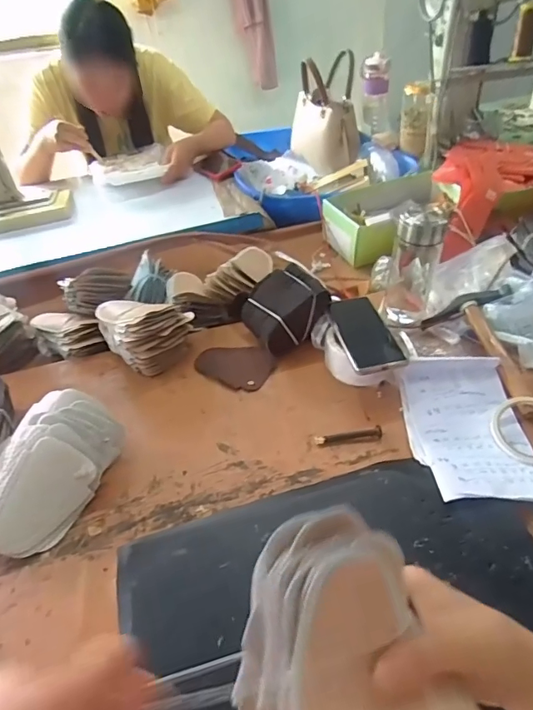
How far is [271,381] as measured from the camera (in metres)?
0.705

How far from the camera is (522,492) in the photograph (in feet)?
1.673

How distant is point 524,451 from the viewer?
0.567m

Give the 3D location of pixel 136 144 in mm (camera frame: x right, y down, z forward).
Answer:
(-388, -632, 1402)

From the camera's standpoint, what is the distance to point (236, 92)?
224.9 centimetres

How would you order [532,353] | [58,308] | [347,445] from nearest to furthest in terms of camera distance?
[347,445] < [532,353] < [58,308]

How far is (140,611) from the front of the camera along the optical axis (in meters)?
0.457

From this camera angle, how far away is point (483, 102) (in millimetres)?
1604

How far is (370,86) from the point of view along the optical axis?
1357mm

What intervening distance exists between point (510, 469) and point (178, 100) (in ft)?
4.298

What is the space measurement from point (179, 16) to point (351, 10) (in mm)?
771

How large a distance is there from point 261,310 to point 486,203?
1.911 feet

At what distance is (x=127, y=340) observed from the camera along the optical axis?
0.708m

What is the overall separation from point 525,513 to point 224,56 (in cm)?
232.3

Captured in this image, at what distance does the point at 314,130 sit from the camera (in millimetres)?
1373

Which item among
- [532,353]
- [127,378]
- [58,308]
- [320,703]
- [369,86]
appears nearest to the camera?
[320,703]

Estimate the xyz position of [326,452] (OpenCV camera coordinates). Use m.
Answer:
(0.077, 0.125, 0.600)

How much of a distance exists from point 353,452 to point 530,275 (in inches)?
17.70

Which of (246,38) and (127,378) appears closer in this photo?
(127,378)

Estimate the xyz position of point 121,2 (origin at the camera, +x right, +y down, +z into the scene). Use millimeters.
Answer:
(-600, -1461, 1931)

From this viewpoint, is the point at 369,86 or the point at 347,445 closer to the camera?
the point at 347,445

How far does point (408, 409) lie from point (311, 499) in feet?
0.657

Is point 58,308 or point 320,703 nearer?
point 320,703
